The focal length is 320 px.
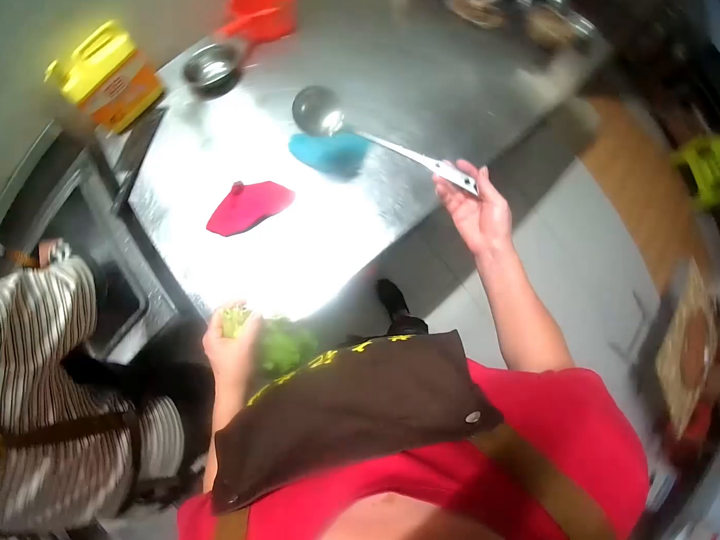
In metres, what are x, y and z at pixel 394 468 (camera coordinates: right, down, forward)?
(0.026, 0.130, 0.180)

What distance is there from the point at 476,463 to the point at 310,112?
485mm

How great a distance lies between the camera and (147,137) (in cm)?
59.5

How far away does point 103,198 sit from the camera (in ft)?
1.859

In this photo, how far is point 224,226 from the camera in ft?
1.873

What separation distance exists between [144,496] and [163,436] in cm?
13.1

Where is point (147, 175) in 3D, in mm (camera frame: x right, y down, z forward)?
(-472, -222, 579)

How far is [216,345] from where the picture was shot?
0.363 metres

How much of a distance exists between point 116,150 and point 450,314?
1.283m

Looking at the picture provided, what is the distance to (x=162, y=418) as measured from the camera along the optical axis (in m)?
0.454

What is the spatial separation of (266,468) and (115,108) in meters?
0.804

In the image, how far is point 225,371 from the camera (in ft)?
1.175

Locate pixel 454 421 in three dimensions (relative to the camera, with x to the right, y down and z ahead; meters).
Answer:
(0.072, 0.110, 0.209)

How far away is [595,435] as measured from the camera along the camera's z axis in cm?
16.1

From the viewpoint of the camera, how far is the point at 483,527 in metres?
0.124

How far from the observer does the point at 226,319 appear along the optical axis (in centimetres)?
36.9

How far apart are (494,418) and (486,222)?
27.8 centimetres
